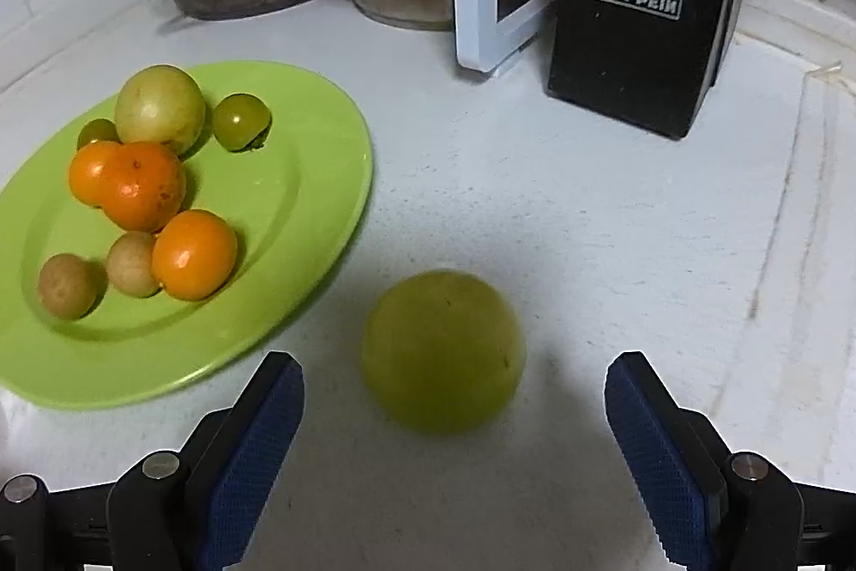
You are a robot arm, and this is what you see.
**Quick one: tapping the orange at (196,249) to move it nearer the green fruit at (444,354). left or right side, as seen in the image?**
Left.

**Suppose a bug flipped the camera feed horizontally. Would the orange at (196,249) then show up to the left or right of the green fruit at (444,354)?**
Right.

